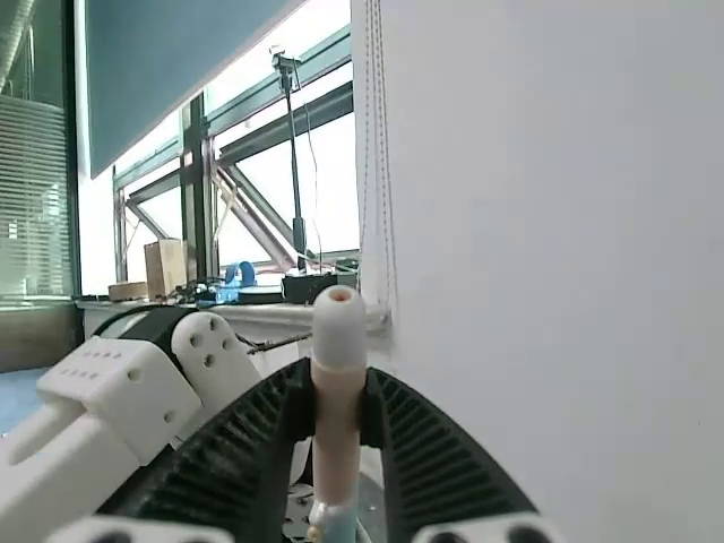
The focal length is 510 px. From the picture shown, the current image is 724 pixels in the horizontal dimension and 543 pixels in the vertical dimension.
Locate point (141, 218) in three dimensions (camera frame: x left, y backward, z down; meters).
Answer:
(0.977, -2.174, -0.226)

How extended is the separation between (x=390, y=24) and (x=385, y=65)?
0.058 m

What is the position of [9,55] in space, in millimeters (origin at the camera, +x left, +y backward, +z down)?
(1709, -2386, -1020)

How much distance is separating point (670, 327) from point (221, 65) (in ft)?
3.895

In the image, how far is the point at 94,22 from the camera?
212.8 cm

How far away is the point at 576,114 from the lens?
1.852ft

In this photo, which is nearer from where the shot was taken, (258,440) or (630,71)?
(258,440)

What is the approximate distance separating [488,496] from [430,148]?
0.664 metres

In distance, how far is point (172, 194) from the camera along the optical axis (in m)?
1.928

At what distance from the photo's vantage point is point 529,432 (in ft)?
1.925

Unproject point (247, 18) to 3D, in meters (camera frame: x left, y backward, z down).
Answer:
(0.287, -1.176, -0.582)

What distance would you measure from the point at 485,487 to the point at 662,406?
1.557ft

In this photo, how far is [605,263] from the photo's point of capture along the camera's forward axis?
520 millimetres

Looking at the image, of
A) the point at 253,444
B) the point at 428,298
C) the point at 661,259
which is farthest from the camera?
the point at 428,298

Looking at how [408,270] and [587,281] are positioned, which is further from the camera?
[408,270]

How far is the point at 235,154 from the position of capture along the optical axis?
1.568 metres

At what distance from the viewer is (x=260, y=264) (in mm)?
1475

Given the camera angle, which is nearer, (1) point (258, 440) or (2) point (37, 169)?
(1) point (258, 440)

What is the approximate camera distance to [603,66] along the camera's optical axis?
54.3 cm

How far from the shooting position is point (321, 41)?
1.204m

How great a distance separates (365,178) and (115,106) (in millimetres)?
1554

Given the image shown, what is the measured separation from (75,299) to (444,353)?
7.729 feet

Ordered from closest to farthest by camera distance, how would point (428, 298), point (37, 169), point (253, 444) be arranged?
point (253, 444)
point (428, 298)
point (37, 169)
